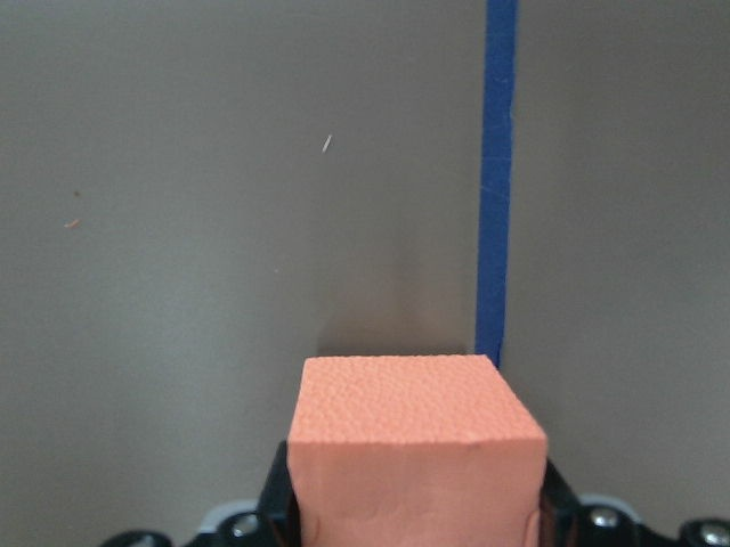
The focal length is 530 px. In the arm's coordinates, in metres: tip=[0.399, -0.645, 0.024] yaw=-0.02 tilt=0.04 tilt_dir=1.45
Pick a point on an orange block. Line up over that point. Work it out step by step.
Orange block: pixel (416, 450)
Where the gripper would land: (406, 465)
Error right in the picture: about 0.000 m
Error up in the picture: about 0.023 m
Picture right, in the arm's axes = (cos(yaw), sin(yaw)) = (cos(-0.02), sin(-0.02)) = (1.000, -0.020)
Picture up, in the arm's axes = (-sin(yaw), cos(yaw)) = (0.020, 1.000)
Move = error right * picture right + error up * picture up = 0.000 * (1.000, -0.020) + 0.023 * (0.020, 1.000) = (0.000, 0.023) m
New position = tip + move = (0.399, -0.645) + (0.000, 0.023) = (0.399, -0.622) m
Length of the move = sqrt(0.000^2 + 0.023^2) = 0.023 m
Lined up already (within 0.02 m)? 0.023 >= 0.02, so no
